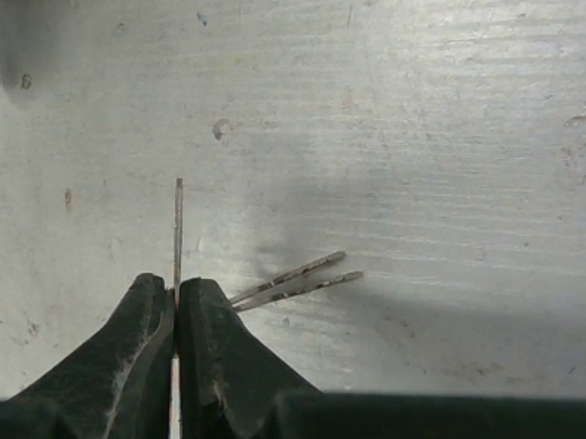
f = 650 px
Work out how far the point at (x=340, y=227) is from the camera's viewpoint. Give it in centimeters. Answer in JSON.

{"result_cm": 16.9}

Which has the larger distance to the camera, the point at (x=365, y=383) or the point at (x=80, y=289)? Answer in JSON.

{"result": "point at (x=80, y=289)"}

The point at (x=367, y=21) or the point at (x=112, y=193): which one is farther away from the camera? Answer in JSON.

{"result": "point at (x=112, y=193)"}

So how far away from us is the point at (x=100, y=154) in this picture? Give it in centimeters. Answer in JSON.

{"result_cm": 19.7}

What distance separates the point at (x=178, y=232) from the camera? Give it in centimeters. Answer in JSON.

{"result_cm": 18.9}

